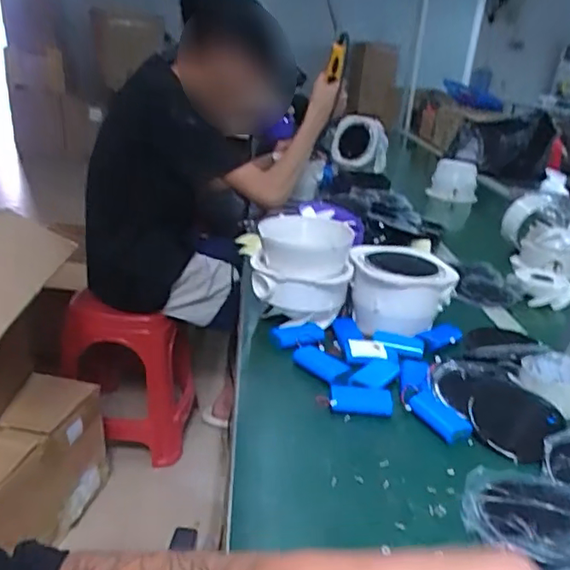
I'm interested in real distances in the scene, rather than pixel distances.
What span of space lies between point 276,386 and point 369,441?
0.14m

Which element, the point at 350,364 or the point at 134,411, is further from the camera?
the point at 134,411

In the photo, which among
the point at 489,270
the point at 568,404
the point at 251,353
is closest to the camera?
the point at 568,404

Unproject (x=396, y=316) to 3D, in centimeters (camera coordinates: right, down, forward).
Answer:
(15.7, 4.5, 77.9)

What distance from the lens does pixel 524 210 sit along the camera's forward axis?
51.80 inches

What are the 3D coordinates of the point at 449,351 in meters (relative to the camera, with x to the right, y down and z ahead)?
(0.228, 0.093, 0.763)

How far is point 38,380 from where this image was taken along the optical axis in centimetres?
140.8

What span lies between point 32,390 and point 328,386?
3.190 ft

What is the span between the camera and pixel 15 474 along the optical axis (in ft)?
3.96

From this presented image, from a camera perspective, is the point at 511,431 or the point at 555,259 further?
the point at 555,259

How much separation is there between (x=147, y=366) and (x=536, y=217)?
3.460 ft

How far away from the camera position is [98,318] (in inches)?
61.56

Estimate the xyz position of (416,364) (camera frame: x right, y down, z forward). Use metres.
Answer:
(0.168, 0.101, 0.698)

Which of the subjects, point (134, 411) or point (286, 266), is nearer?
point (286, 266)

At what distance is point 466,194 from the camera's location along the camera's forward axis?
75.67 inches

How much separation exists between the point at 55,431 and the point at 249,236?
2.032 ft

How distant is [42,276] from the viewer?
131.7 cm

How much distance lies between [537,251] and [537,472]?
0.81 metres

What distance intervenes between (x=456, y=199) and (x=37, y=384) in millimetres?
1413

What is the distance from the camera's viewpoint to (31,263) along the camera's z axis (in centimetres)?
133.8

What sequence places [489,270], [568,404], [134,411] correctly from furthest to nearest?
[134,411] > [489,270] > [568,404]

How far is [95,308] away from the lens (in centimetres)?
156.0

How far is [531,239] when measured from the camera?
1.26 metres
